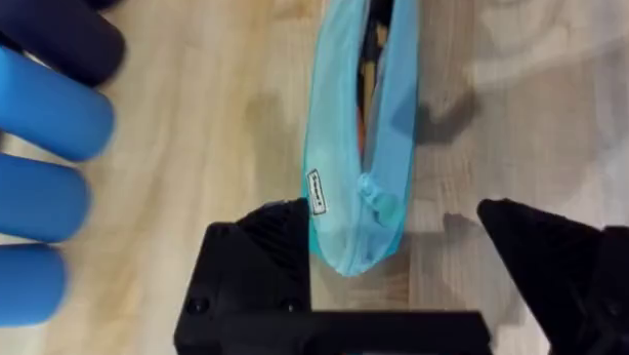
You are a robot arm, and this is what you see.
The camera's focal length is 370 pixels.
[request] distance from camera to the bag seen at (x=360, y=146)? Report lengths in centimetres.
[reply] Roughly 22.5 centimetres.
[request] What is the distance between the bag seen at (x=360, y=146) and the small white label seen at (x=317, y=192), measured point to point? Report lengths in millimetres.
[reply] Roughly 55 millimetres.
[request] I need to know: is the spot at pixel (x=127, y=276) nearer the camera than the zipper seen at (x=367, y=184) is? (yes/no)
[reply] No.
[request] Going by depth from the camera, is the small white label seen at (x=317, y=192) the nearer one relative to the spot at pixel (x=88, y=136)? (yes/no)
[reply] Yes.
